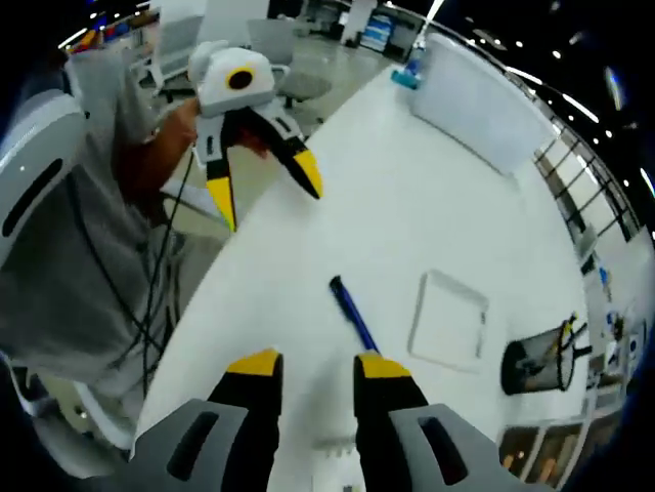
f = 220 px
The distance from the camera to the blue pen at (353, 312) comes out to 17.9 centimeters.
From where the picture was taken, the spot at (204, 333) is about 15.4 centimeters away.
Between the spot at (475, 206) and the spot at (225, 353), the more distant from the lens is the spot at (475, 206).
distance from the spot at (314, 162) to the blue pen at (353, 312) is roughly 14.3 centimeters
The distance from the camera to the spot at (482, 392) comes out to 16.4 centimeters.
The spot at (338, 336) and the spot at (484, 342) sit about 18.0 centimeters from each other.
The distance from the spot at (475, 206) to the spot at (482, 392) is 29.9 centimeters.
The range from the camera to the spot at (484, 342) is 18.5 centimeters.
